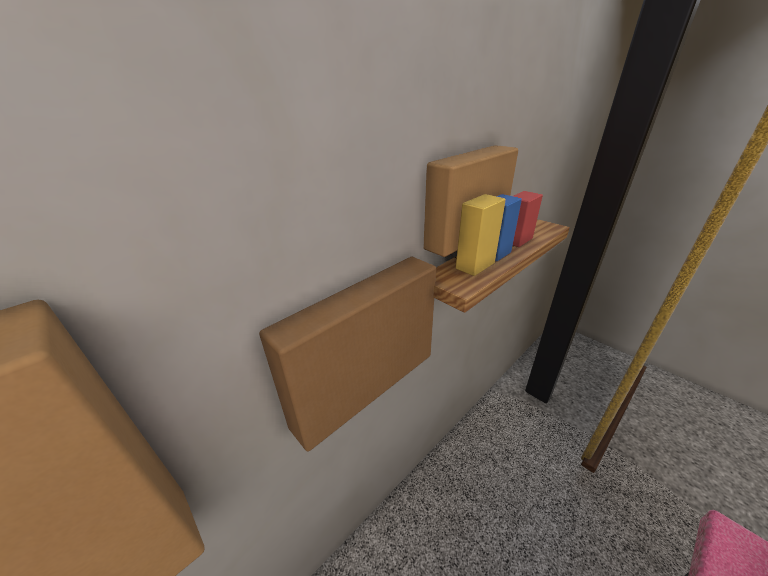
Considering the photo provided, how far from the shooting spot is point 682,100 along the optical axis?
137.5 cm

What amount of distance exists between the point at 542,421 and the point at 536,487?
1.112 ft

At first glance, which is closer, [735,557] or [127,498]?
[127,498]

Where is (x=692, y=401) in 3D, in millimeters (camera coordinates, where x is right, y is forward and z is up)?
(1583, 1653, -582)

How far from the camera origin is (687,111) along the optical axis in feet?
4.518

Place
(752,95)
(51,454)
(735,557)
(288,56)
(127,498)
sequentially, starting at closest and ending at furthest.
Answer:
(51,454), (127,498), (288,56), (735,557), (752,95)

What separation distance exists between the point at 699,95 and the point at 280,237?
182.4 centimetres

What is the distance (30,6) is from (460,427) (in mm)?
1727

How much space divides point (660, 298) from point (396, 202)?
1.771 meters

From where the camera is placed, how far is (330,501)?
1009 millimetres

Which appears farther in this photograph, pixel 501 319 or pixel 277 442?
pixel 501 319

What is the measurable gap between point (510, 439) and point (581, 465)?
293 millimetres

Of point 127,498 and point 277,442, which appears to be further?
point 277,442

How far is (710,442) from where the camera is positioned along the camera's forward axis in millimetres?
1467

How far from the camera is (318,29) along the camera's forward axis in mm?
467

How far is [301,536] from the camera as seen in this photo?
0.966 meters

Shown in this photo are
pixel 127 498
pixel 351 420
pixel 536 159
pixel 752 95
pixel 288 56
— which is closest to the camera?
pixel 127 498

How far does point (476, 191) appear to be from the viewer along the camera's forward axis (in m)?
0.791

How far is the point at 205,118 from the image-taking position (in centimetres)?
41.3

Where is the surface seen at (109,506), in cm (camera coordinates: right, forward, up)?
(-33.0, 38.7, -26.3)

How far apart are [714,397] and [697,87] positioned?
4.906ft

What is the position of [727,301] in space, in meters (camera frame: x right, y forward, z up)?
(1.622, 1.521, -0.064)

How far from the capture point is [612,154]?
3.474 feet
